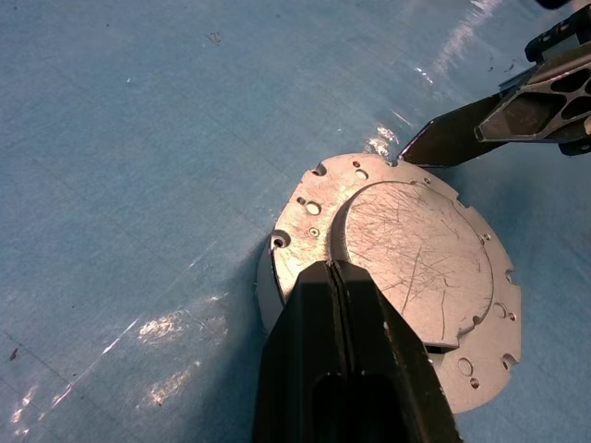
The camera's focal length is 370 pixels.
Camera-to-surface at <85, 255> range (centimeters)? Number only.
12.4
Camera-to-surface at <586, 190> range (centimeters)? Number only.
27.0
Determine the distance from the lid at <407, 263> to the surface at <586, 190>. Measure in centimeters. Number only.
24.8
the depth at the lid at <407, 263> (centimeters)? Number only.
11.0
